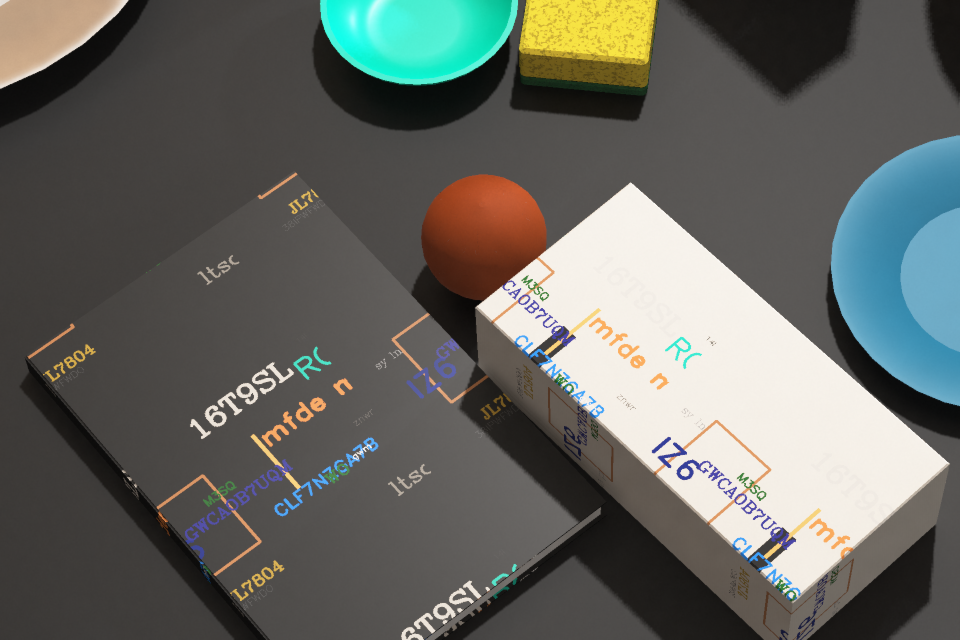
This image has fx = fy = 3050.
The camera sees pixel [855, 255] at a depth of 1.38 metres.
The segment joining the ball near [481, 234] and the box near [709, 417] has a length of 0.14 metres.
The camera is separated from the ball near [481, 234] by 1.35 metres.
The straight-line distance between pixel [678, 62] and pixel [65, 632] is 0.40 metres.
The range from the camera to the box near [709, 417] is 1.29 metres.
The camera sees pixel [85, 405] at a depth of 1.35 metres.
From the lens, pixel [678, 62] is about 1.45 metres away.
